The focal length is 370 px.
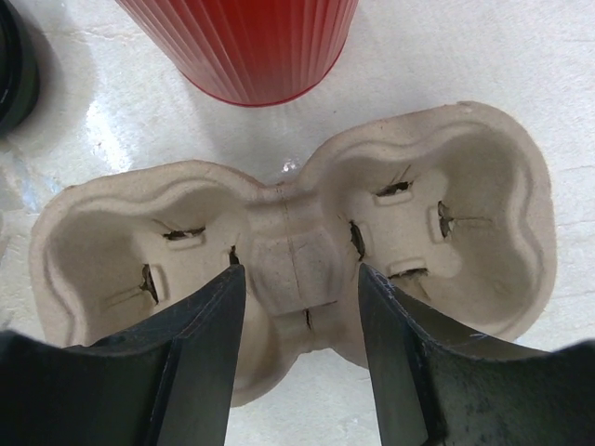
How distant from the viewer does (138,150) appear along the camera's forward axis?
20.5cm

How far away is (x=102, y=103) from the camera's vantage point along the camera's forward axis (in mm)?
201

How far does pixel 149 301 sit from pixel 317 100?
14.1cm

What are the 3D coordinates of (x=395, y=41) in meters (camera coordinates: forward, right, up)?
(0.203, 0.051, 0.105)

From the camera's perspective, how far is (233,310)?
4.80 inches

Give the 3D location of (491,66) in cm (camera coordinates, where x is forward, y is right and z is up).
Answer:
(20.6, 10.6, 9.2)

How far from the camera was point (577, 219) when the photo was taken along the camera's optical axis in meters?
0.217

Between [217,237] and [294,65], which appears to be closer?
[294,65]

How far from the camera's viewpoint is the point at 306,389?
0.223 metres

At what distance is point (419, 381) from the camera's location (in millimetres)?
71

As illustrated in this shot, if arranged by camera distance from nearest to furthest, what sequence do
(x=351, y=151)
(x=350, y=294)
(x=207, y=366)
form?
(x=207, y=366) < (x=351, y=151) < (x=350, y=294)

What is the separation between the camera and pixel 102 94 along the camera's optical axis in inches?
7.91

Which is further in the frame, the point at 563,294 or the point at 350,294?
the point at 563,294

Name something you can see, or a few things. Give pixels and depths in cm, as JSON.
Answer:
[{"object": "carrier", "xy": [446, 214], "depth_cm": 18.2}]

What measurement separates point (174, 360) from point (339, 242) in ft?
0.336

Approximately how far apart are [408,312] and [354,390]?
153 mm

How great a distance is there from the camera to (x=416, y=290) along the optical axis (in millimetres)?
179

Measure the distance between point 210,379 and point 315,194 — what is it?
0.081m
